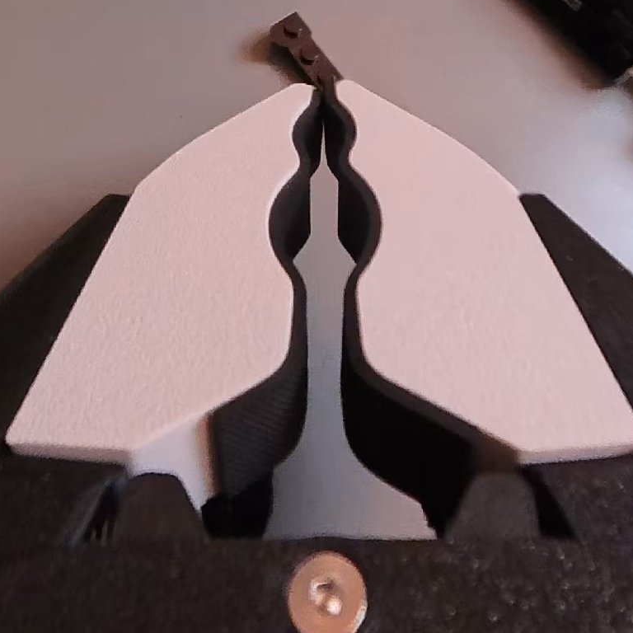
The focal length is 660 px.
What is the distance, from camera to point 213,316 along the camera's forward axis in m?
0.080

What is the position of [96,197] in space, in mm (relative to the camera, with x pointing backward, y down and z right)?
(-171, -32, -57)

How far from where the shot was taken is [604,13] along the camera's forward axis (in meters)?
0.176

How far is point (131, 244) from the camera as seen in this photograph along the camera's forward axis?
8.9 cm

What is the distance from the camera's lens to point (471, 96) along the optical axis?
18.5 centimetres

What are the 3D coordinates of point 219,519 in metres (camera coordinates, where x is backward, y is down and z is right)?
(-0.170, 0.043, -0.022)

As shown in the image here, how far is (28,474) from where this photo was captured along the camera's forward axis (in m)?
0.068

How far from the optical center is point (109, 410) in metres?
0.072

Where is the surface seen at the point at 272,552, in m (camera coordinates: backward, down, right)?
(-0.060, 0.017, -0.003)

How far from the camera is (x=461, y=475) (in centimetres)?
7.3

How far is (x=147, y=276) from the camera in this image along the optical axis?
0.277ft

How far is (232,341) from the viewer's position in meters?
0.078
